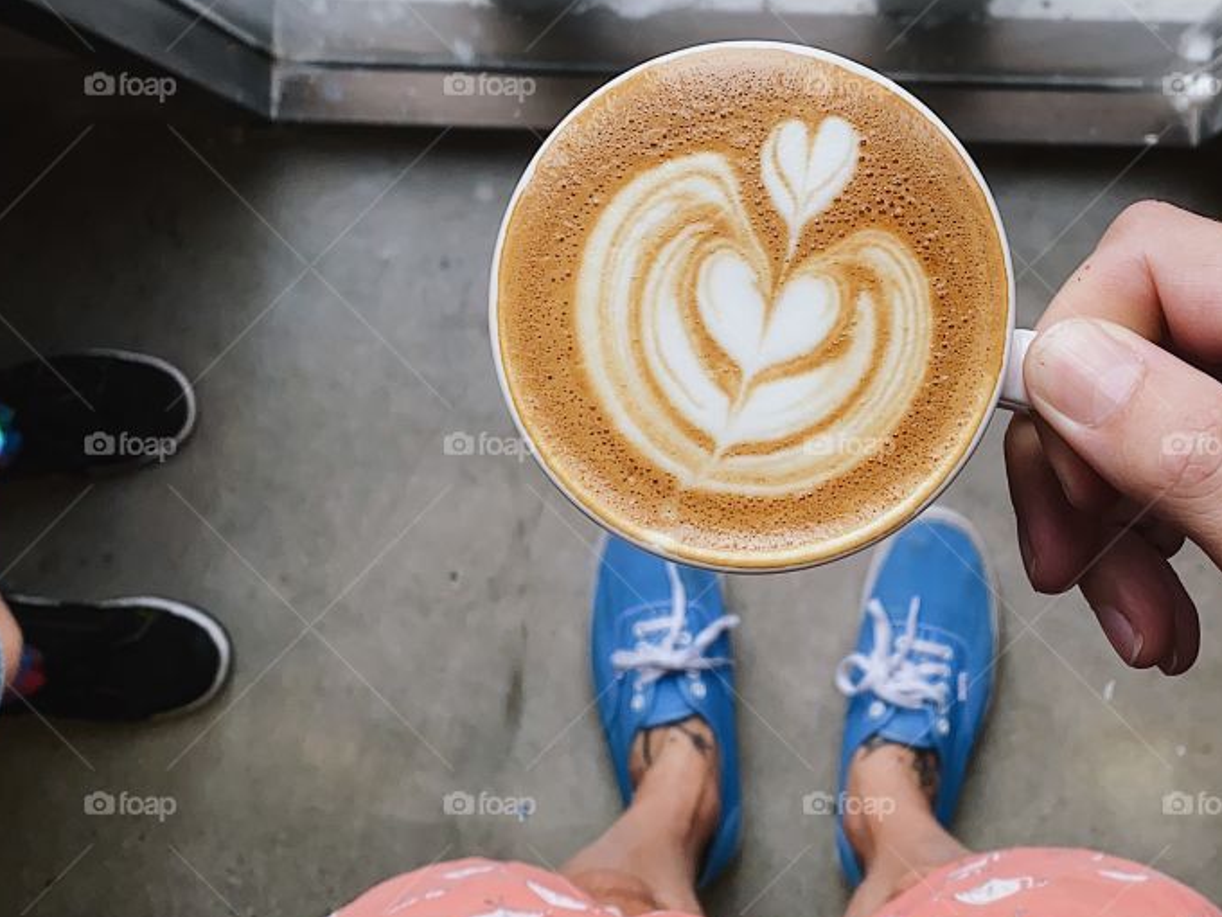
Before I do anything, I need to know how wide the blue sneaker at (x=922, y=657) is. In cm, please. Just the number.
9.8

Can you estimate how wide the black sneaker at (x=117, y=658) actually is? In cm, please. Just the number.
9.2

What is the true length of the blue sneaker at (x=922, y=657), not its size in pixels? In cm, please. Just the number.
27.8

